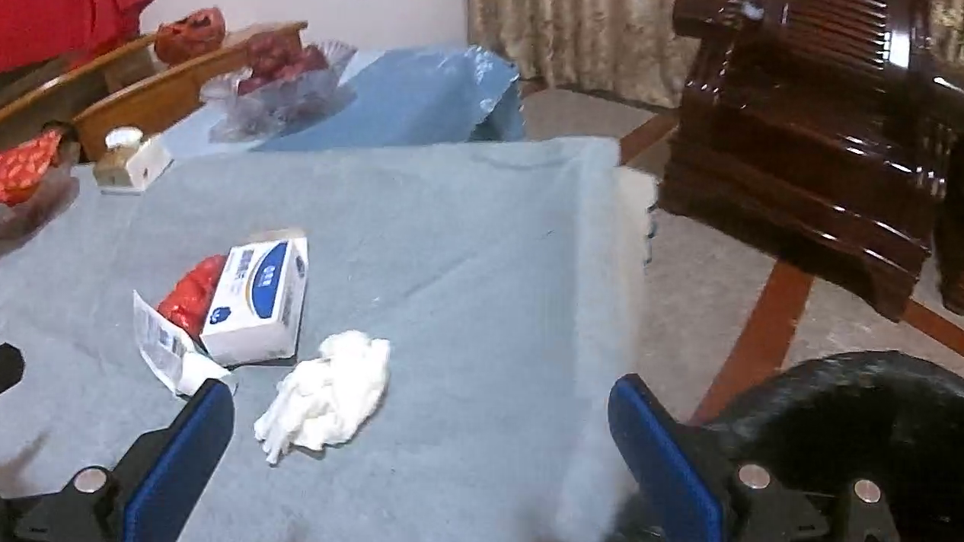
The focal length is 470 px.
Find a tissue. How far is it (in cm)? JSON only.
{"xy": [330, 398], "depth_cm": 22.9}
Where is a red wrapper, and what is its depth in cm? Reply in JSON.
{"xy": [189, 295], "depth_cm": 30.5}
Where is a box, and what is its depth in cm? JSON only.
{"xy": [261, 299], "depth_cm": 29.2}
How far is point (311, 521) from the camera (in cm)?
19.9
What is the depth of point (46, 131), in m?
1.208
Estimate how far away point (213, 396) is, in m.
0.095
